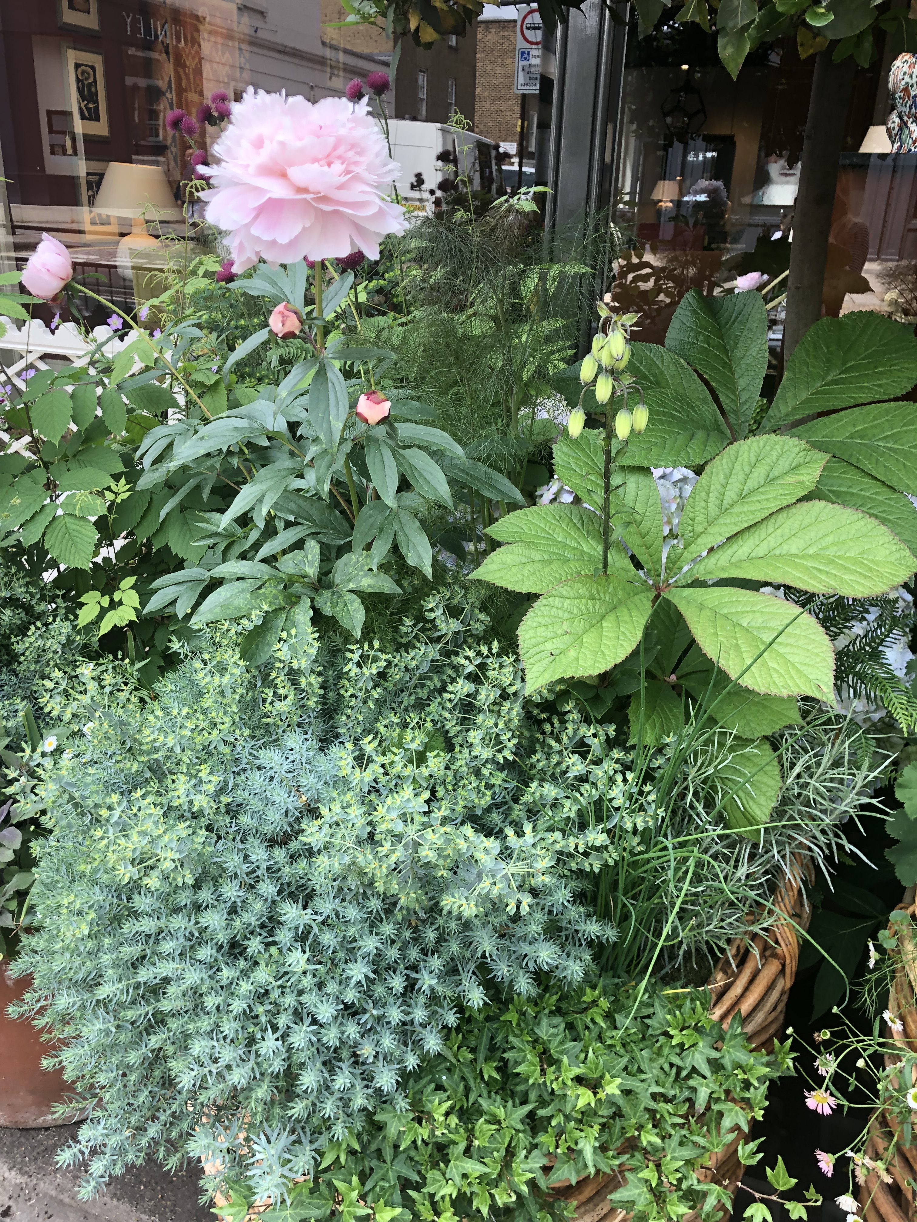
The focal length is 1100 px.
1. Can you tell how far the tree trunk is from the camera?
1.74 m
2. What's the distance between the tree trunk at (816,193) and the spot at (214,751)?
1.26 m
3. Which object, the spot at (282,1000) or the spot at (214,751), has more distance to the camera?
The spot at (214,751)
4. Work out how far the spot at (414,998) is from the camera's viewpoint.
1.25 m
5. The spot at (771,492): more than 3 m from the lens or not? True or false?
False
